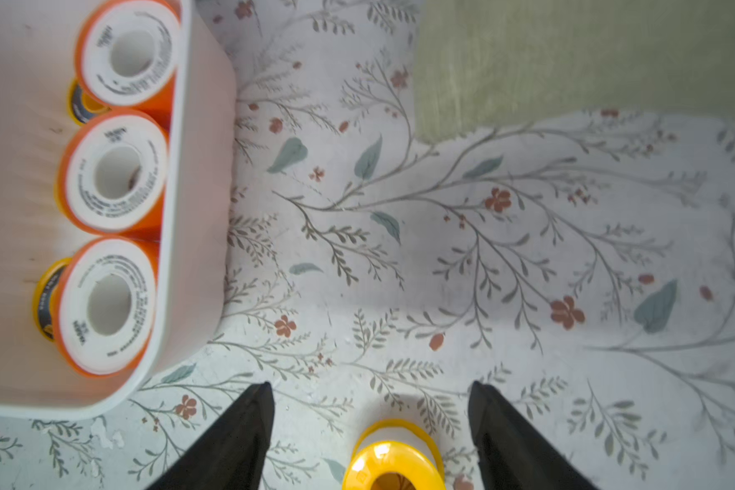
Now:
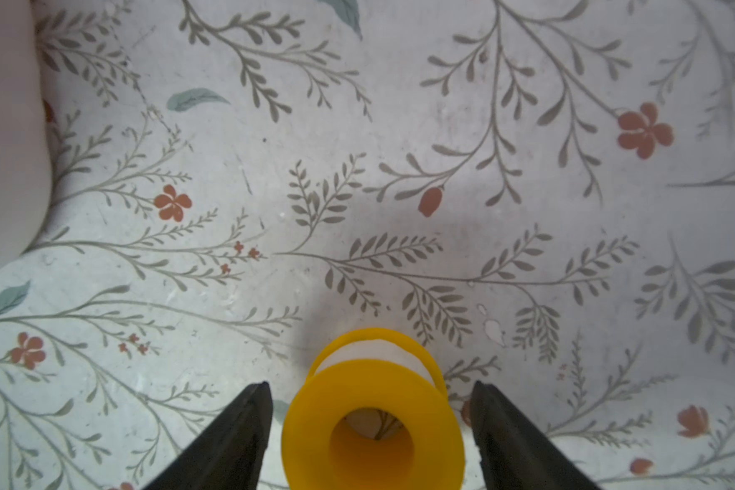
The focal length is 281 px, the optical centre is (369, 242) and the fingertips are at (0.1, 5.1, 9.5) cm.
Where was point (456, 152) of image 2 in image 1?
[452, 314]
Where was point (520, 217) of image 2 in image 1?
[491, 357]
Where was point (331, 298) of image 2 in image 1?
[373, 395]
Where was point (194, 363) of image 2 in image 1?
[285, 428]
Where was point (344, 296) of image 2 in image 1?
[381, 395]
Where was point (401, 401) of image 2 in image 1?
[413, 471]
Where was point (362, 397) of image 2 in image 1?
[389, 464]
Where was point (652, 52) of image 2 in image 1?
[568, 267]
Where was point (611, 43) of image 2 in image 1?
[544, 260]
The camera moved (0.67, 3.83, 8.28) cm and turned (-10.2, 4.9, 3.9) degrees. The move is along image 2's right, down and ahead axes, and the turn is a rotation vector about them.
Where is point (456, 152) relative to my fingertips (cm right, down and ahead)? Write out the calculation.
In image 1: (452, 314)
Lens distortion: small, but non-square pixels can throw off triangulation
Estimated depth ≈ 10.6 cm
Right of the camera ≈ 3.3 cm
Down from the camera ≈ -3.2 cm
Offset = (right, down, depth) - fingertips = (3.3, -3.2, 10.6) - (0.1, 5.1, 9.5) = (3.2, -8.3, 1.1) cm
Between the fingers? no
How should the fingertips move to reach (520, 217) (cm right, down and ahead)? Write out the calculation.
In image 1: (491, 357)
Lens distortion: small, but non-square pixels can throw off triangulation
Estimated depth ≈ 10.6 cm
Right of the camera = (x - centre x) · depth / focal length = (520 - 369) · 10.6 / 281 = 5.7 cm
Down from the camera = (y - centre y) · depth / focal length = (217 - 242) · 10.6 / 281 = -0.9 cm
Offset = (right, down, depth) - fingertips = (5.7, -0.9, 10.6) - (0.1, 5.1, 9.5) = (5.6, -6.0, 1.1) cm
Between the fingers? no
